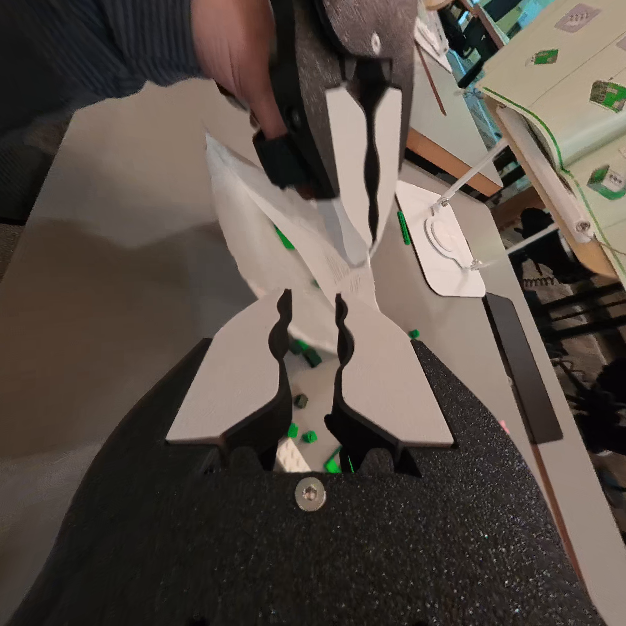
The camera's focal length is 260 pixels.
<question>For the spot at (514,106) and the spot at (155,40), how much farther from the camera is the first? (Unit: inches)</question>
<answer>7.7 inches</answer>
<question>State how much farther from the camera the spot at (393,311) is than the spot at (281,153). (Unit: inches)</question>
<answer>8.6 inches</answer>
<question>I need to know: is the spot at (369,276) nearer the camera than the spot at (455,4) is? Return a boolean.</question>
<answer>True</answer>
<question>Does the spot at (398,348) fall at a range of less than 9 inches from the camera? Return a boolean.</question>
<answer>True</answer>
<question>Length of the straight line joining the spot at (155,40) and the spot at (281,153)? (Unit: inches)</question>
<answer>2.9 inches</answer>
